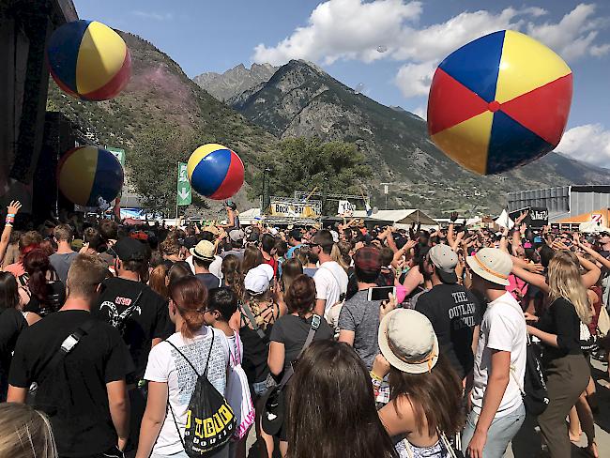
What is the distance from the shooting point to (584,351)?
4.37m

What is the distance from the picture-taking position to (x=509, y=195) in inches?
2371

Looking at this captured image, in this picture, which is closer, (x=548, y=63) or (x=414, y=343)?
(x=414, y=343)

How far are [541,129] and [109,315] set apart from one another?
342 cm

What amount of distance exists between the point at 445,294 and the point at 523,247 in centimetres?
514

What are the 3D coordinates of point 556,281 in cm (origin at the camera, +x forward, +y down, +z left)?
(375, 41, -200)

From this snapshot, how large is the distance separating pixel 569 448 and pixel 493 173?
2192 millimetres

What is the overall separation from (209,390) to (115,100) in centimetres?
8141

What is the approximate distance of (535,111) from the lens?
349cm

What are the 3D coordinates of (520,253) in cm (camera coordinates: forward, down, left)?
(664, 35, -304)

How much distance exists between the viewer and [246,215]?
1394 inches

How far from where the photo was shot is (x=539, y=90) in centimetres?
346

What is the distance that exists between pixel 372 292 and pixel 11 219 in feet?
13.2

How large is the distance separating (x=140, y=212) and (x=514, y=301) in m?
32.1

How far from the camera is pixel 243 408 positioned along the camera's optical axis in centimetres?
314

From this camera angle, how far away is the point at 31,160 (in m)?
9.65

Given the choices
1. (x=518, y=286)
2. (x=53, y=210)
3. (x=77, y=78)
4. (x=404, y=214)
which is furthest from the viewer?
(x=404, y=214)

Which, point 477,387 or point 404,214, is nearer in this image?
point 477,387

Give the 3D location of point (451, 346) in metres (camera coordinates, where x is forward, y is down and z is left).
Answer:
(3.36, 0.84, -1.05)

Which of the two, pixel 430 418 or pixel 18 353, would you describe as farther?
pixel 18 353

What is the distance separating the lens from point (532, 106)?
3.48 m

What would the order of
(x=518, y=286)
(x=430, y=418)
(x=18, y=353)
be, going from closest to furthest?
1. (x=430, y=418)
2. (x=18, y=353)
3. (x=518, y=286)

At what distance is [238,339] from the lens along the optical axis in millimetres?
3299
